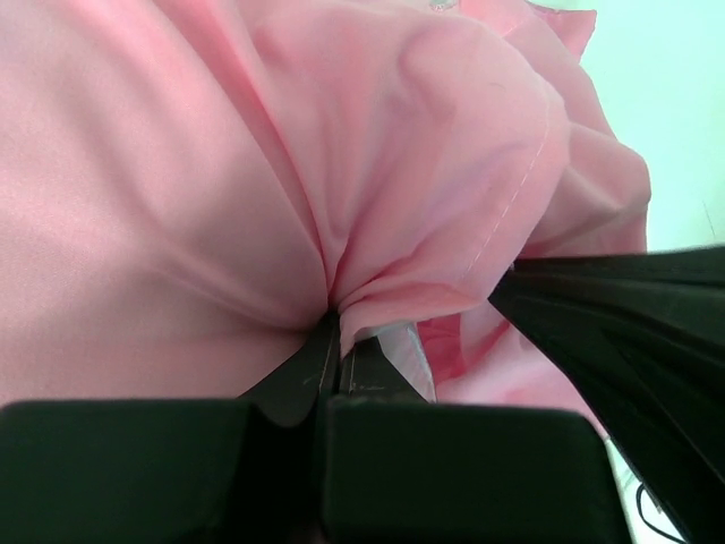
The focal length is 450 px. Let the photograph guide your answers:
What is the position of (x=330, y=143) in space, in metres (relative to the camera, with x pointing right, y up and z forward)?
(-0.008, 0.033, 0.109)

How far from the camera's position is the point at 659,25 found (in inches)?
10.98

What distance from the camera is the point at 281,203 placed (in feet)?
0.349

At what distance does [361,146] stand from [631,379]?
0.082 metres

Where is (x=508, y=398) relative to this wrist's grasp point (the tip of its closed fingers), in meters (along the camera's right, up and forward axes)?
(0.058, -0.027, 0.009)

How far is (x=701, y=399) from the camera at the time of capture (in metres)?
0.087

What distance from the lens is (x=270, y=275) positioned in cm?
11.3

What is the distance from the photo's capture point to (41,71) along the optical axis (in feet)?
0.287

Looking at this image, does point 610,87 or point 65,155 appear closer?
point 65,155

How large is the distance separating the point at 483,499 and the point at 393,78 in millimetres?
97

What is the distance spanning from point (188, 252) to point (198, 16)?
52 millimetres

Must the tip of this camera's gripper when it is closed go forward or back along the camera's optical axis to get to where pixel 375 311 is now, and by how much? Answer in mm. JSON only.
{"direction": "back", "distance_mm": 35}

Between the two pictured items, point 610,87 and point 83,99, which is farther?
point 610,87

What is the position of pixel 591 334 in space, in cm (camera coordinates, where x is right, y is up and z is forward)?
(5.2, -1.3, 10.0)

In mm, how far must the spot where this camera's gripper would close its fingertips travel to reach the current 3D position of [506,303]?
55

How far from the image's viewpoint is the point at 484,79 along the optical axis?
0.104 meters

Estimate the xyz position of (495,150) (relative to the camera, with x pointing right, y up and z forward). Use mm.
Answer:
(31, 29, 102)

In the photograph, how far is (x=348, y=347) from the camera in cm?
11.1

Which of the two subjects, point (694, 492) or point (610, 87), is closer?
point (694, 492)

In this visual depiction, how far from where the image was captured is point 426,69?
4.12 inches

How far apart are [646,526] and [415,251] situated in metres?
0.445

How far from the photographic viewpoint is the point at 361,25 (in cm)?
10.5

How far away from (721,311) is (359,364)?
0.224ft

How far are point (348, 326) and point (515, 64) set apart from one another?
3.01 inches

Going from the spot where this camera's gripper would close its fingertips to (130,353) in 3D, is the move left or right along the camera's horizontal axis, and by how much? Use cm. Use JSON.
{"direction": "left", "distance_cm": 4.8}
